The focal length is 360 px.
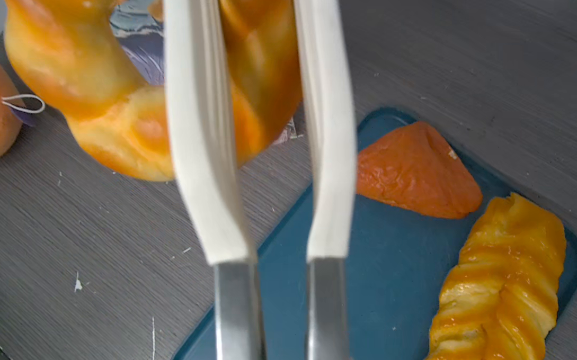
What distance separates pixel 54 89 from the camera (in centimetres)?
12.0

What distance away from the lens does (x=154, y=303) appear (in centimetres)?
38.4

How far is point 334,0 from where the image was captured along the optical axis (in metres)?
0.073

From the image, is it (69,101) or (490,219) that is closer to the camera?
(69,101)

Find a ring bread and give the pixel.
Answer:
[71,28]

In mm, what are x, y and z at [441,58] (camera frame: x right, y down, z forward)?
(185, -135, 440)

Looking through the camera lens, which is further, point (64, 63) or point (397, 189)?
point (397, 189)

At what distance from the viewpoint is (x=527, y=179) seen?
1.262 feet

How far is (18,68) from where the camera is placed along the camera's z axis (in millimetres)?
123

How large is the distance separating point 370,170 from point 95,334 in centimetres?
33.6

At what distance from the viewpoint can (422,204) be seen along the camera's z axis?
0.351m

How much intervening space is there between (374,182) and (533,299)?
0.571ft

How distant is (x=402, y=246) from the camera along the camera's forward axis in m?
0.368

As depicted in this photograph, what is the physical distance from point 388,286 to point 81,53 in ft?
1.063

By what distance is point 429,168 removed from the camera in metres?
0.348

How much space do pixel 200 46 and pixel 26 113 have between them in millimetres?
456

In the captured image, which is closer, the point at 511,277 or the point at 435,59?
the point at 511,277

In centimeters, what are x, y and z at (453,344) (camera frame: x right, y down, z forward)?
(14.6, 13.7, 30.2)
